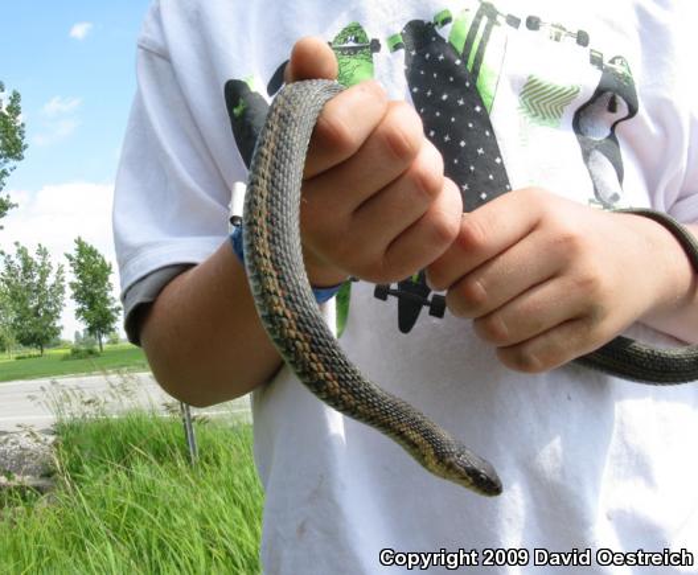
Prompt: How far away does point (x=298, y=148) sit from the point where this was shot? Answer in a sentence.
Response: Point (x=298, y=148) sits about 43.7 centimeters away.

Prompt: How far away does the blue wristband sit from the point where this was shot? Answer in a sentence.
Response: The blue wristband sits about 50.2 centimeters away.

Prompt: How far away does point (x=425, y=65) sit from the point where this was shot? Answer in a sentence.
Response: Point (x=425, y=65) sits about 57.6 centimeters away.

